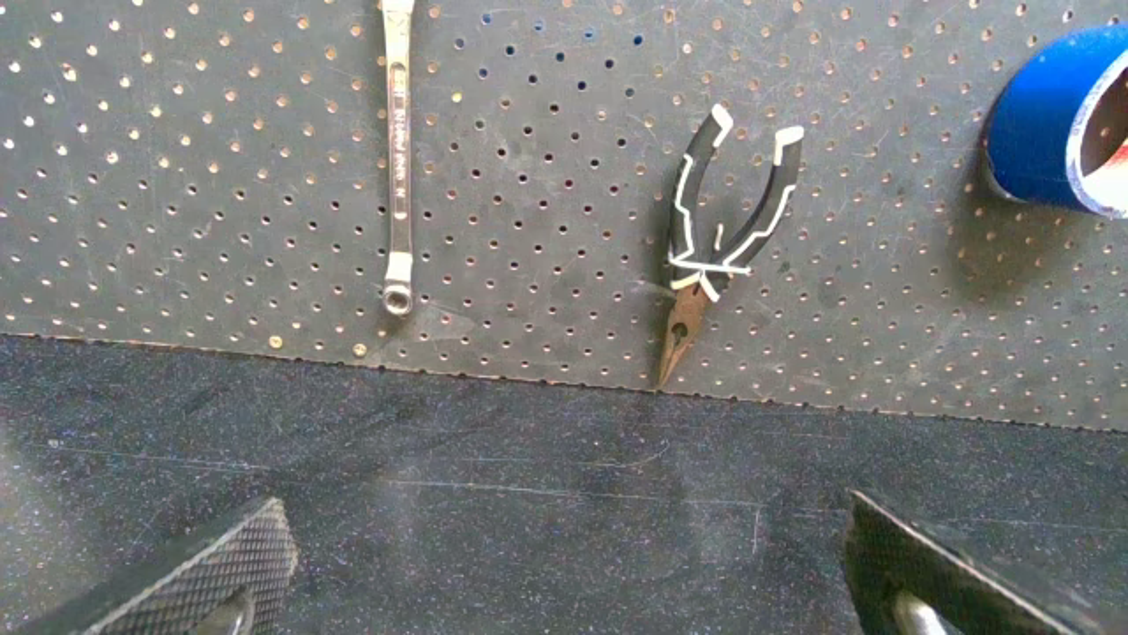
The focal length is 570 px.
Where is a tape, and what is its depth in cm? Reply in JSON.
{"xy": [1058, 122], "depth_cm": 27.8}
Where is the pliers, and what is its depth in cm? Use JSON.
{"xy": [686, 314], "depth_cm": 33.5}
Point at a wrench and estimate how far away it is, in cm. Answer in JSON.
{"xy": [400, 159], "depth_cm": 30.9}
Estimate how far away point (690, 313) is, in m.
0.33
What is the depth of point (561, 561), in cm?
26.4
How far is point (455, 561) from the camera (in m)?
0.26
